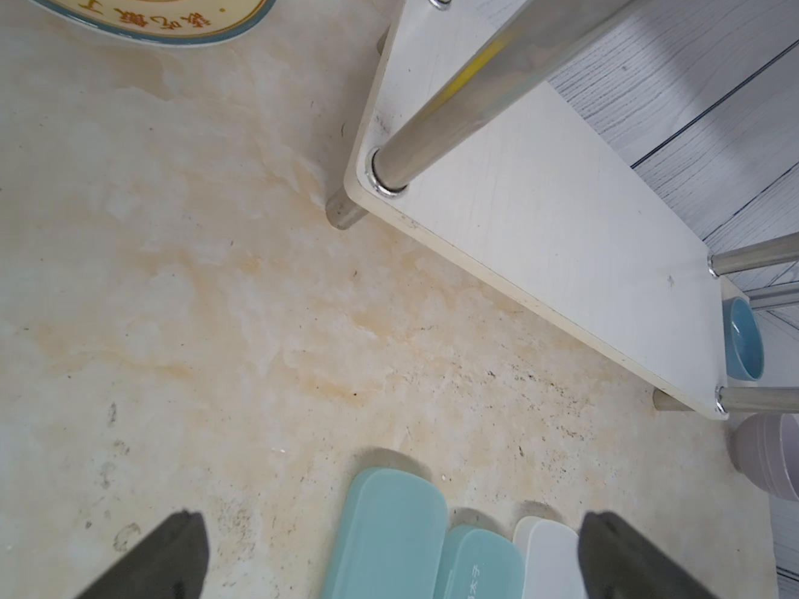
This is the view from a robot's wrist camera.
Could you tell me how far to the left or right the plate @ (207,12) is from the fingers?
Left by 10.9cm.
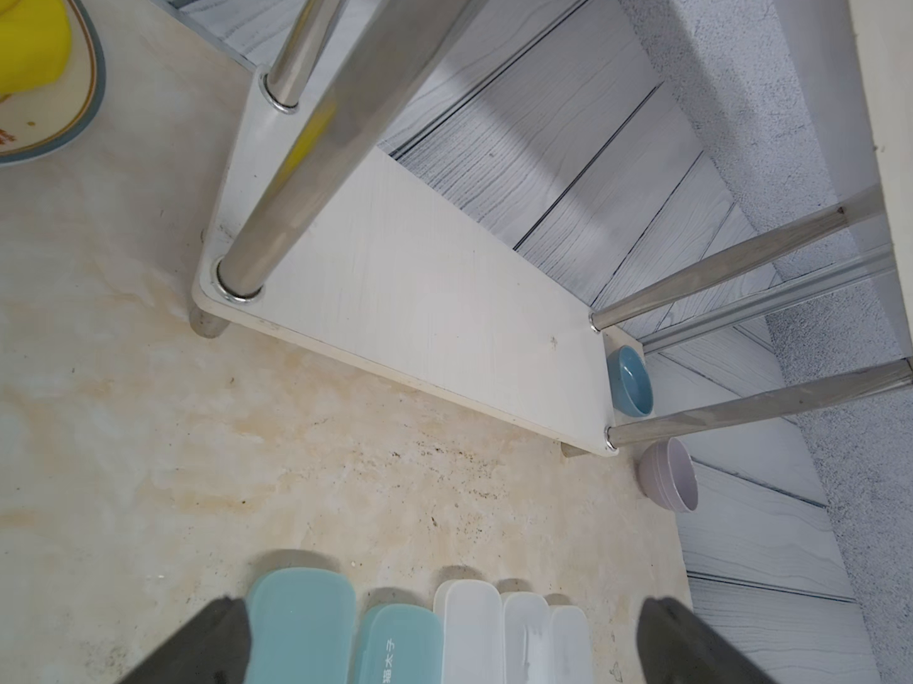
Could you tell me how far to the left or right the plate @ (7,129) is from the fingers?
Left by 24.3cm.
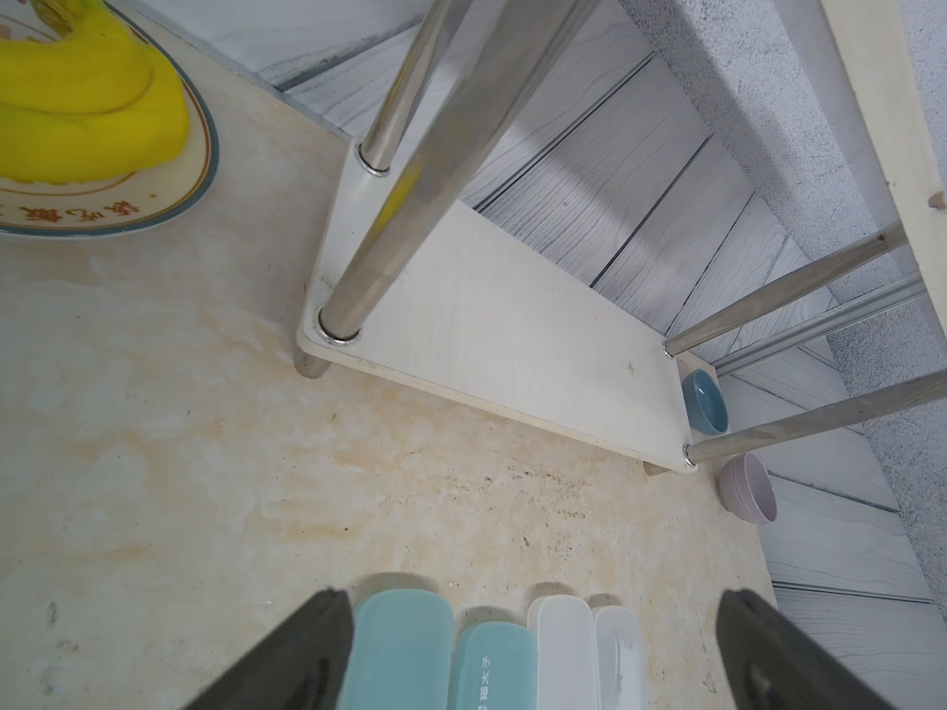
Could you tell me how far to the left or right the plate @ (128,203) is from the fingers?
Left by 25.4cm.
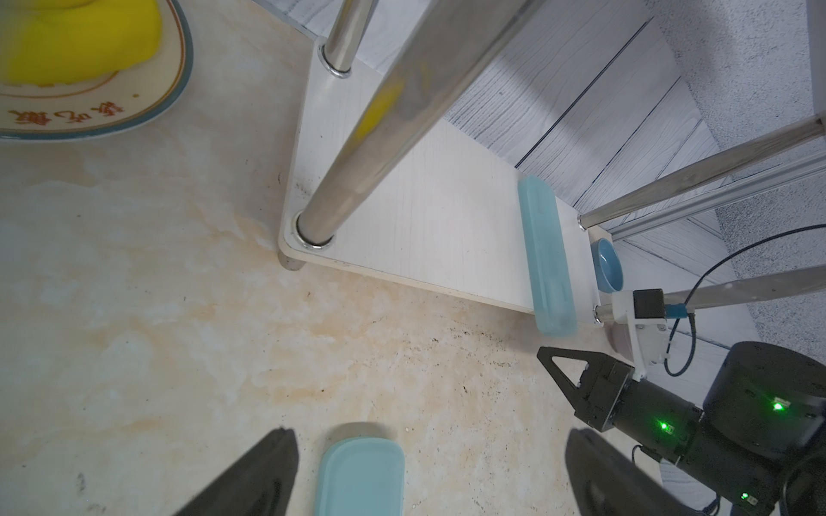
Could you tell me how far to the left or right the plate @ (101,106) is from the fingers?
Left by 21.6cm.
